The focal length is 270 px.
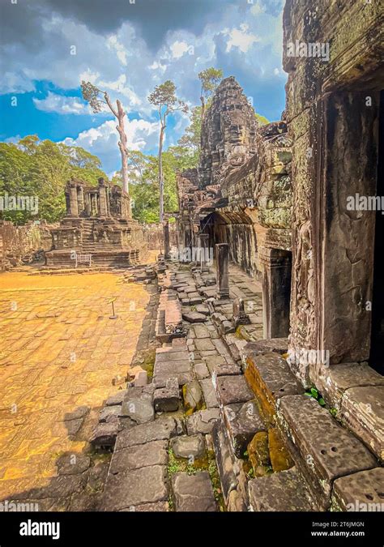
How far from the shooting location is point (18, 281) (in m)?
17.4

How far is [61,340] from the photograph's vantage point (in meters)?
7.81

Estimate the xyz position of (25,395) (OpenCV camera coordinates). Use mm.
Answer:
(-3250, 2388, 5191)

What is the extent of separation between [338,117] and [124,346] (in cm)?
689

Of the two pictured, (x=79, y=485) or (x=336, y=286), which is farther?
(x=79, y=485)

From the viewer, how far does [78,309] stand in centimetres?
1085

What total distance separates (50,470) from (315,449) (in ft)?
11.7

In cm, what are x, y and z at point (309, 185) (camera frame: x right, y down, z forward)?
(88, -66, 200)

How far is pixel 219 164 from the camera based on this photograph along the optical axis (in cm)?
1866

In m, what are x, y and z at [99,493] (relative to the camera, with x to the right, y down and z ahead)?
(-1.04, 2.45, 2.97)

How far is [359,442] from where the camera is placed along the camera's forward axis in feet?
5.14

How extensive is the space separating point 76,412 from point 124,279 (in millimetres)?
12661

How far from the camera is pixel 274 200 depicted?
296 cm

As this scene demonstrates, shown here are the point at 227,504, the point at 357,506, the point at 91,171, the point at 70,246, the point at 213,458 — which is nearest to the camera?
the point at 357,506

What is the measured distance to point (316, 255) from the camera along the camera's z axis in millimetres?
1966

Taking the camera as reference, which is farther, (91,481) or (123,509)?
(91,481)

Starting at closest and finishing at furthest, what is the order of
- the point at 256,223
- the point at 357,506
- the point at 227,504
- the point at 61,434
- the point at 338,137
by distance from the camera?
the point at 357,506 → the point at 338,137 → the point at 227,504 → the point at 61,434 → the point at 256,223

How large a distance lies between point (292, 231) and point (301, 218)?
21cm

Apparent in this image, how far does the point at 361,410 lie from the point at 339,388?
20 centimetres

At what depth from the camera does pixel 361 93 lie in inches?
69.0

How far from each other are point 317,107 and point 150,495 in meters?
3.44

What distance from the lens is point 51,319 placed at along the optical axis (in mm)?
9719

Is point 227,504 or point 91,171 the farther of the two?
point 91,171
